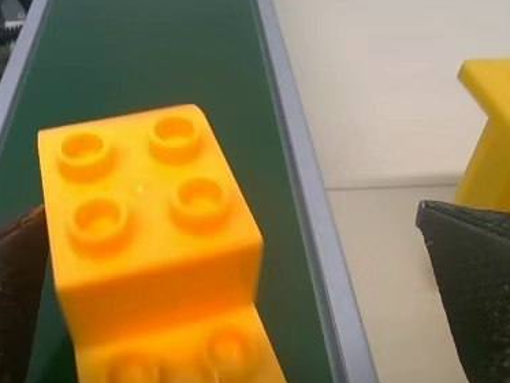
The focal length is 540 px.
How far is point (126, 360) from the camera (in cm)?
8.7
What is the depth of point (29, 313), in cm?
9.4
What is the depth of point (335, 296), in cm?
11.8
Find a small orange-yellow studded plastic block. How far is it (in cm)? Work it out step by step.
Location: (156, 275)
Endpoints: (60, 303), (259, 261)
Apparent size = √((259 − 60)² + (303 − 261)²) = 203 px
Real size ≈ 3.1 cm
Distance from the camera = focal length × real size / apparent size = 540 × 3.1 / 203 = 8.2 cm
